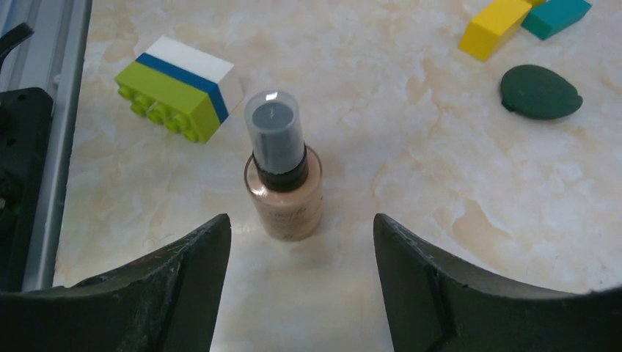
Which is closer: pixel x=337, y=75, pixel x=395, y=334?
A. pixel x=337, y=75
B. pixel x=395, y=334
B.
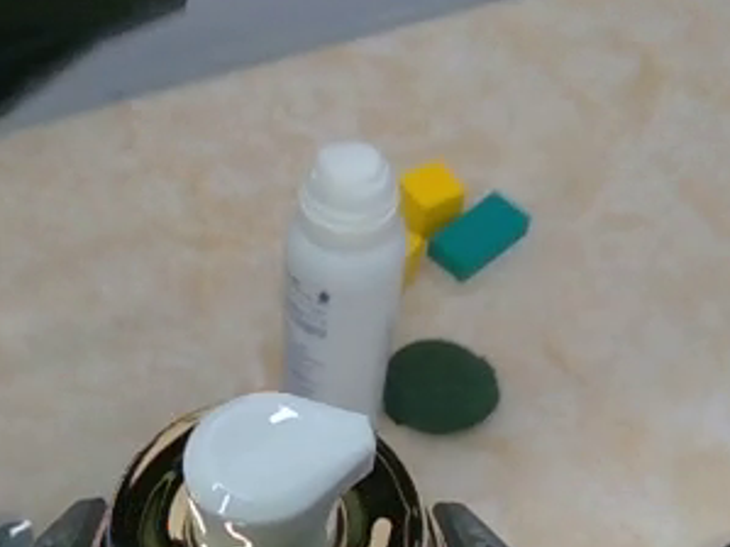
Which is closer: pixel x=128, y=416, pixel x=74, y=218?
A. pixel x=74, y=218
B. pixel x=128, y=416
B.
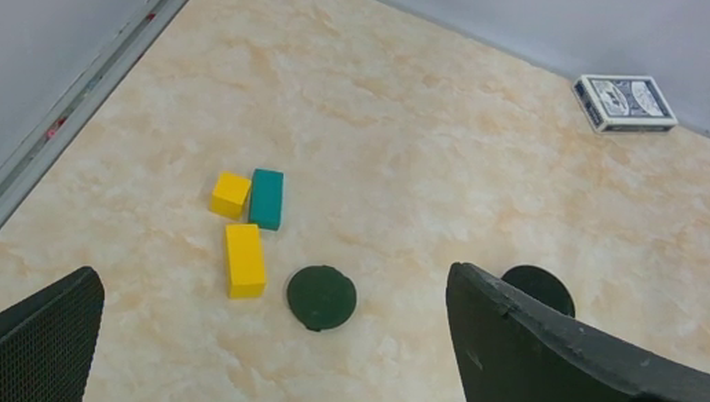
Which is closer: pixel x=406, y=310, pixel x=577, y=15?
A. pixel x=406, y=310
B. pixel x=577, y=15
A.
